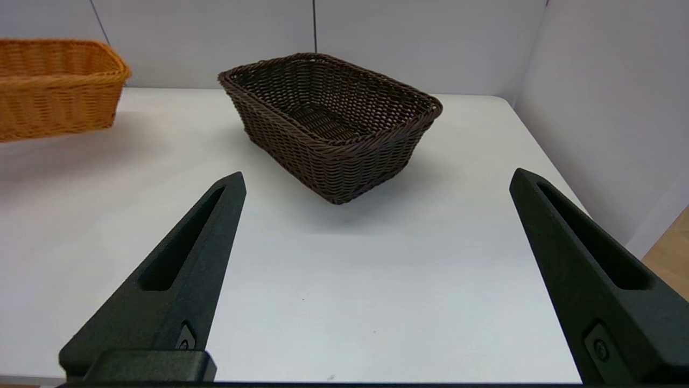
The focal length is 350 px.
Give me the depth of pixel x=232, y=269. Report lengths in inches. 13.8 in.
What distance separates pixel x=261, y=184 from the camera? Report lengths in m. 0.457 m.
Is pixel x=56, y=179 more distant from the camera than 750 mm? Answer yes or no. No.
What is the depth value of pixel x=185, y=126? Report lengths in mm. 576 mm.
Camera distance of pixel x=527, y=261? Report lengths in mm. 354 mm.
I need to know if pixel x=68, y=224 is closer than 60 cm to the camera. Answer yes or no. Yes.
